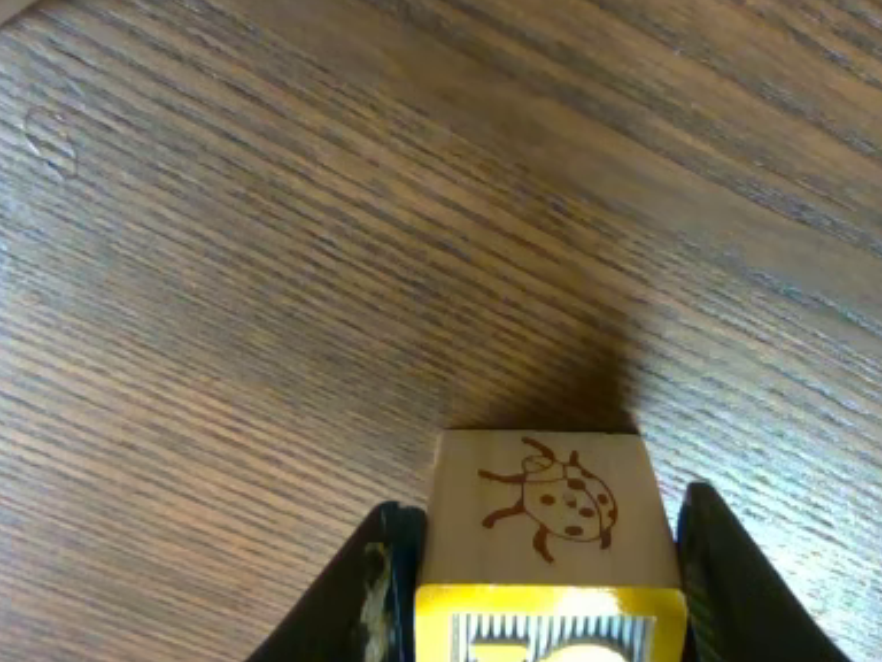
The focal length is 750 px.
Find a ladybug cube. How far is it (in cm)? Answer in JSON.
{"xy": [550, 601], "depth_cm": 7.8}
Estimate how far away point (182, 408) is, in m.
0.104
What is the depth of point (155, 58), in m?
0.088
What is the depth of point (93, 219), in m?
0.094
